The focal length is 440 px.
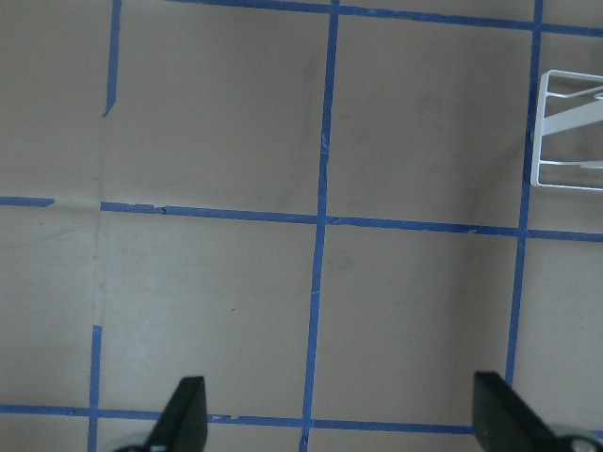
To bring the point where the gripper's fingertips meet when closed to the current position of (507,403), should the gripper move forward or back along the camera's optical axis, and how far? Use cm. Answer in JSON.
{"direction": "back", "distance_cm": 3.8}

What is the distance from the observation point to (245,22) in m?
0.489

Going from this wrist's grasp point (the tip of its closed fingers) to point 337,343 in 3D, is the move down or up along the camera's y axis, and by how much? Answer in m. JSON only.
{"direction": "down", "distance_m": 0.079}

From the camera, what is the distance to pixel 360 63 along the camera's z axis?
0.498m

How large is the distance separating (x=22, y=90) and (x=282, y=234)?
1.083 ft

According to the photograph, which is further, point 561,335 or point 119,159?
point 561,335

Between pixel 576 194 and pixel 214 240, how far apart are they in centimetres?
43.0

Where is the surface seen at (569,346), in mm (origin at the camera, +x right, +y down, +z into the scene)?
(324, 144, 530)

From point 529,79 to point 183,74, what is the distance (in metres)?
0.399

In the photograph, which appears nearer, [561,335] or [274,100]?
[274,100]

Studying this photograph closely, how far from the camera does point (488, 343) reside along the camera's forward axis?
52.5cm

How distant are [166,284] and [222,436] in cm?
19.2

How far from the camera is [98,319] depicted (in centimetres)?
50.3

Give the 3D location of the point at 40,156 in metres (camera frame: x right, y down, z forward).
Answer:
(-0.295, -0.080, 0.490)

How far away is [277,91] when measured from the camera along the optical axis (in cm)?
49.6

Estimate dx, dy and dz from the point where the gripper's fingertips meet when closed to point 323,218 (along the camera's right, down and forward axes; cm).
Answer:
(1.2, -6.8, 34.7)

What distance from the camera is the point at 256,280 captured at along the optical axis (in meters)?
0.508

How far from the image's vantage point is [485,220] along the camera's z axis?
0.516 m

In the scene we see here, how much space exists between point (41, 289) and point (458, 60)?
544mm

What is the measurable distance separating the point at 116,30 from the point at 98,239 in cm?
23.4

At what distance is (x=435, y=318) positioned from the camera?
0.520 metres

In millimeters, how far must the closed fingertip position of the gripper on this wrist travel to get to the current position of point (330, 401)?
391

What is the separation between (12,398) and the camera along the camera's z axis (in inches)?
19.80

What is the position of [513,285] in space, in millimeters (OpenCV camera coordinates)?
(252, 69, 522)
